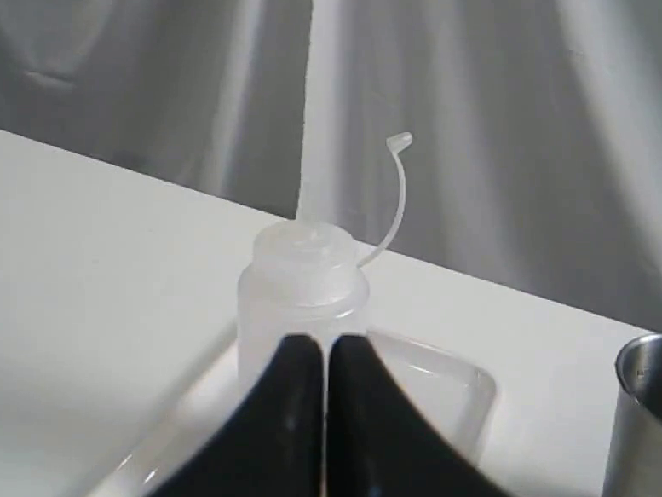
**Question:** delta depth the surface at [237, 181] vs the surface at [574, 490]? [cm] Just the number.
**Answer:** 61.8

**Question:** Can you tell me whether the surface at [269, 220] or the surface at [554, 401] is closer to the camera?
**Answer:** surface at [554, 401]

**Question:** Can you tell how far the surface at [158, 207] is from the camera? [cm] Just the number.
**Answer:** 77.5

